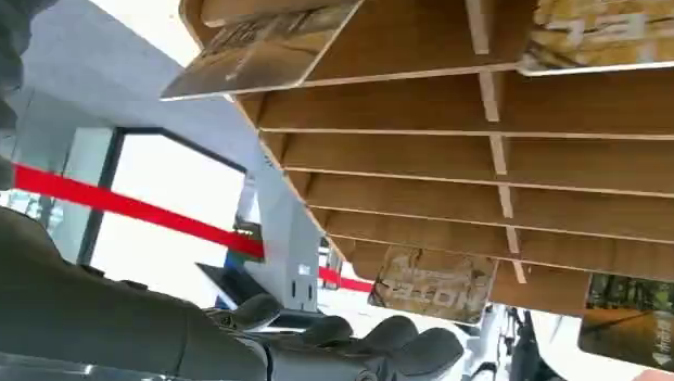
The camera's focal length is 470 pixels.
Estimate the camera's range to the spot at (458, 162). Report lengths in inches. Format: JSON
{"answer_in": 7.3}
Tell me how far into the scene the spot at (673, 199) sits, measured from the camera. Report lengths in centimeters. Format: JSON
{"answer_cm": 17.0}
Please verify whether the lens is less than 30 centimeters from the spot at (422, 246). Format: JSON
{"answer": true}
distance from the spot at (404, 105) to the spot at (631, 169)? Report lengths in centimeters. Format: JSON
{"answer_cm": 7.9}
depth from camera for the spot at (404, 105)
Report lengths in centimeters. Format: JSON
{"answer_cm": 17.6}
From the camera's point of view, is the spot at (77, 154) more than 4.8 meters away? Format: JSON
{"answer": false}
